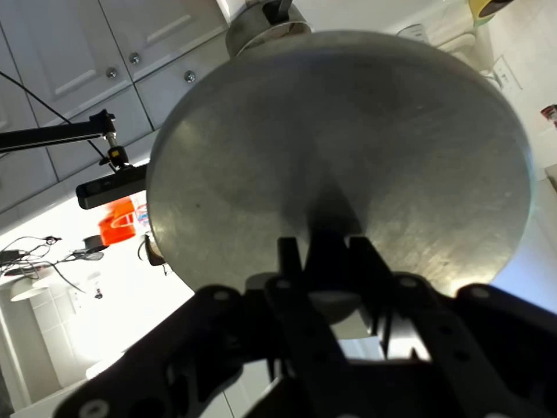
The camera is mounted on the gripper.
The depth of the lid at pixel (339, 128) is 14 cm.
The depth of the point at (538, 50) is 115 cm.
The 3D distance between the point at (255, 182) and the lid at pixel (339, 128) comes to 4 cm.
From the viewpoint of this photo, the point at (355, 38) is 13 cm away.
In this photo, of the point at (255, 182) and the point at (304, 356), the more distant one is the point at (255, 182).
From where the picture was taken, the point at (125, 218) is about 145 cm away.
Seen from the camera, of the point at (386, 249) and the point at (129, 34) the further one is the point at (129, 34).
